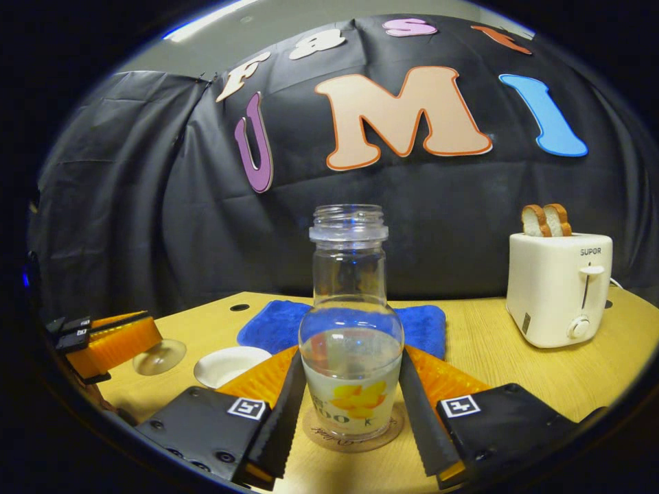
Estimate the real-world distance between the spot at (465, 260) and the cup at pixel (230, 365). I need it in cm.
Close to 46.8 centimetres.
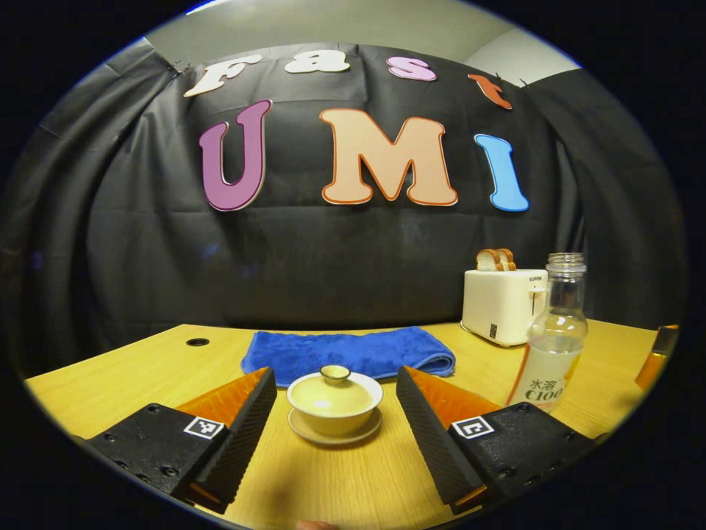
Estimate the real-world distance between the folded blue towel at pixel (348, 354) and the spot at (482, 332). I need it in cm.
Close to 29.6 centimetres.
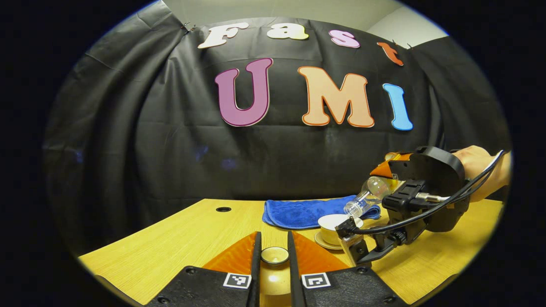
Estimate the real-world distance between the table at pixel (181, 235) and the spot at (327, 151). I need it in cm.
Close to 58.4 centimetres.
